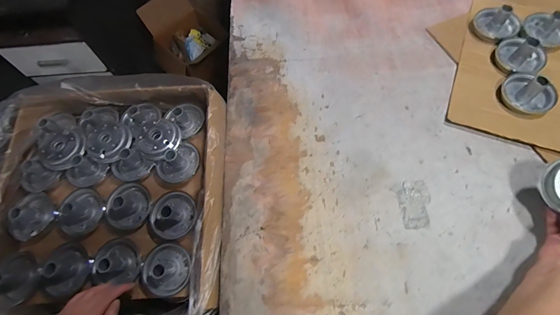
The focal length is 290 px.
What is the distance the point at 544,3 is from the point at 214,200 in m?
0.861

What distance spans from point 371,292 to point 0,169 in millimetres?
735

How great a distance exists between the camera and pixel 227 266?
0.496 metres

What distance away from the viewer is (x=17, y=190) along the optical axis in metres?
0.626

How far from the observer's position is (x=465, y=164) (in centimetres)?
54.0

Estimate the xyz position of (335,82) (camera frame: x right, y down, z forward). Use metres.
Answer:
(0.123, -0.165, 0.638)

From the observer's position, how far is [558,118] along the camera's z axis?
0.581 metres

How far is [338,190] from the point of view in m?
0.533

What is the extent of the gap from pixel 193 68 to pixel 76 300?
95.0 centimetres

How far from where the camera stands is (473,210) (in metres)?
0.504

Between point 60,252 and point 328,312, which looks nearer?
point 328,312

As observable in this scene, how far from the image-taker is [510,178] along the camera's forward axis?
53.4 centimetres

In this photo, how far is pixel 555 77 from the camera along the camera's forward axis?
622 millimetres

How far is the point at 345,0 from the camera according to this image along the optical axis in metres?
0.751

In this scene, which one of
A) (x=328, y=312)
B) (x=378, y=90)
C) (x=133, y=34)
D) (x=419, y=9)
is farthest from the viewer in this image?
(x=133, y=34)

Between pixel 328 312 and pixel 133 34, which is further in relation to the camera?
pixel 133 34

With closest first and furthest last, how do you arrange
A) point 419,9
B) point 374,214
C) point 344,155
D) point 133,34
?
point 374,214
point 344,155
point 419,9
point 133,34

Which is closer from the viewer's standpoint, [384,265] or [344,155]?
[384,265]

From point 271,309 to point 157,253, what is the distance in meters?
0.246

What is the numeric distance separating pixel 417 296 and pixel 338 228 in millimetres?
156

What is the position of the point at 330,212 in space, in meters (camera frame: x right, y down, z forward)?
(0.090, 0.098, 0.517)

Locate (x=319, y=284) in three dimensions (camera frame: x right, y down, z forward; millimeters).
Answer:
(65, 207, 471)

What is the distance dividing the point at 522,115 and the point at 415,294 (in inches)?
16.95
